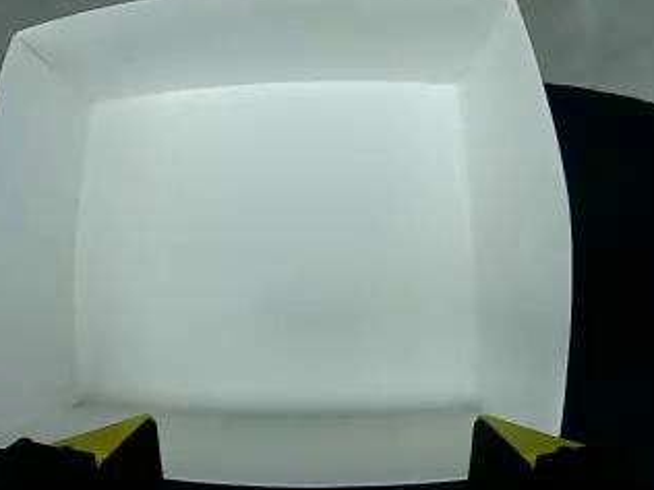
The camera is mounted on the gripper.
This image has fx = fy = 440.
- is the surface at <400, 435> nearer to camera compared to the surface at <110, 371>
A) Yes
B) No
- A) Yes
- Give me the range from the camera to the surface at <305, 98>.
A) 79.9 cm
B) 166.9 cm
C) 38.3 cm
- C) 38.3 cm
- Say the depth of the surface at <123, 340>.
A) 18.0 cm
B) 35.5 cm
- B) 35.5 cm
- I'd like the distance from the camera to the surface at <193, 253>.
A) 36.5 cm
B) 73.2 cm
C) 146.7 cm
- A) 36.5 cm
